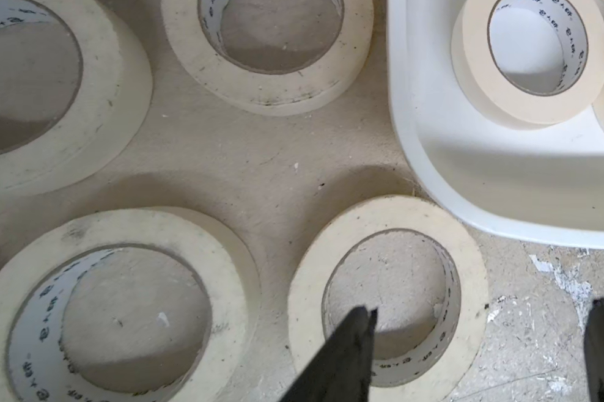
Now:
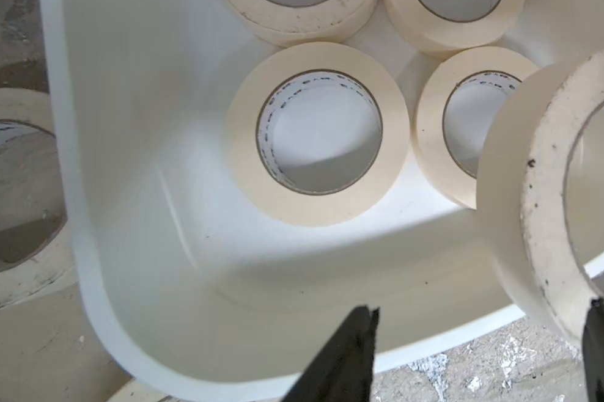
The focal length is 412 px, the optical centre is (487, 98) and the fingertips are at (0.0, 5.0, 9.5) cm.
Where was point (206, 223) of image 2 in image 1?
[417, 95]
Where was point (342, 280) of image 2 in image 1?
[518, 183]
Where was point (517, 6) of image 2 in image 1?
out of view
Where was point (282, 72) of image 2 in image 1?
out of view
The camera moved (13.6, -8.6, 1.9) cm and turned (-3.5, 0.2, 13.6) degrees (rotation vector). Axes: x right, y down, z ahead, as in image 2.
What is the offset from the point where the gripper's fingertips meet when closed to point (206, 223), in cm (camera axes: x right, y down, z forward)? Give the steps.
In image 1: (417, 95)
Lens distortion: small
Corrected for the turn = (417, 95) rotated by (3.5, -0.2, -13.6) degrees = (414, 87)
Shift in x = 414 − 206 = 208 px
Pixels from centre = 414 − 487 = -73 px
Depth = (focal length × move right − pixels from centre × move ahead) ÷ shift = (412 × 13.6 − (-73) × 1.9) ÷ 208 = (5603.2 − (-138.7)) ÷ 208 = 5741.9 ÷ 208 = 27.6 cm
Right of the camera ≈ -18.9 cm
Down from the camera ≈ 7.9 cm
Offset = (right, down, depth) − fingertips = (-18.9, 7.9, 27.6) − (0.0, 5.0, 9.5) = (-18.9, 2.9, 18.1) cm
Between the fingers? no
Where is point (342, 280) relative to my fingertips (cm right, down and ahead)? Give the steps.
In image 1: (518, 183)
Lens distortion: small
Corrected for the turn = (518, 183) rotated by (3.5, -0.2, -13.6) degrees = (532, 148)
Shift in x = 532 − 342 = 190 px
Pixels from centre = 532 − 487 = 45 px
Depth = (focal length × move right − pixels from centre × move ahead) ÷ shift = (412 × 13.6 − 45 × 1.9) ÷ 190 = (5603.2 − 85.5) ÷ 190 = 5517.7 ÷ 190 = 29.0 cm
Right of the camera ≈ -10.3 cm
Down from the camera ≈ 12.0 cm
Offset = (right, down, depth) − fingertips = (-10.3, 12.0, 29.0) − (0.0, 5.0, 9.5) = (-10.3, 7.0, 19.5) cm
Between the fingers? no
